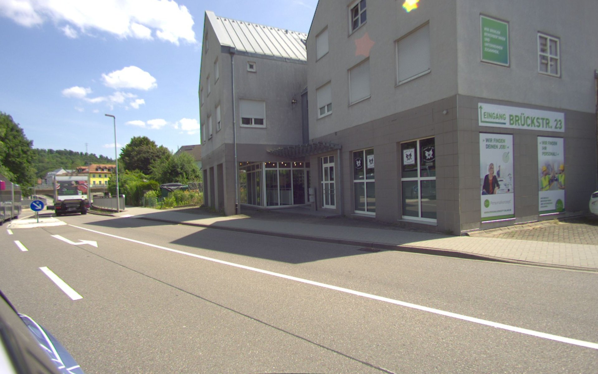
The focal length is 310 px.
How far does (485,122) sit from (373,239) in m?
4.42

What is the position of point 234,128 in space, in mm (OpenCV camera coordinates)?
(-3115, -2920, 16280)

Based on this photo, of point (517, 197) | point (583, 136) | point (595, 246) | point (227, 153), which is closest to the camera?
point (595, 246)

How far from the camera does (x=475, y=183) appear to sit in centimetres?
844

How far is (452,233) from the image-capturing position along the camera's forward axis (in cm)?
850

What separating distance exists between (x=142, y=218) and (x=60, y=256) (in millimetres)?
12481

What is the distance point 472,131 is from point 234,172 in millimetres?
11074

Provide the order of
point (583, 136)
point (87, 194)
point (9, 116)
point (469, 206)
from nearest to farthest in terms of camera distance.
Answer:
point (469, 206) → point (583, 136) → point (87, 194) → point (9, 116)

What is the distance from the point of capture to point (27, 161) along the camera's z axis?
5905 centimetres

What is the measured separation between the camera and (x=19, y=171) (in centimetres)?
5735

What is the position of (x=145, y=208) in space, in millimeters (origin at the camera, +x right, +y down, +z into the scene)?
(-14578, 2094, 30494)

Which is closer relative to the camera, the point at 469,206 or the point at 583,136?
the point at 469,206

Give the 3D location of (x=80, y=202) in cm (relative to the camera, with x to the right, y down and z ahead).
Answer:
(-2083, 152, 3019)

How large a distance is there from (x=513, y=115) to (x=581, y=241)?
3.81m

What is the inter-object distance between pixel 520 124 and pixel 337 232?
20.7 feet

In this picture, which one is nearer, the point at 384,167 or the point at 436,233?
the point at 436,233

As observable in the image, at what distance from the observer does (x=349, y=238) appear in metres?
8.65

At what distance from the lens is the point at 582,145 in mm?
10755

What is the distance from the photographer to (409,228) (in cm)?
968

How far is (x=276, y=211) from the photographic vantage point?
16991 millimetres

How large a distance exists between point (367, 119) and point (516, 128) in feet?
15.2

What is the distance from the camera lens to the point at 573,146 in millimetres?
10542

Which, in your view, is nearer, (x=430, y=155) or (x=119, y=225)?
(x=430, y=155)
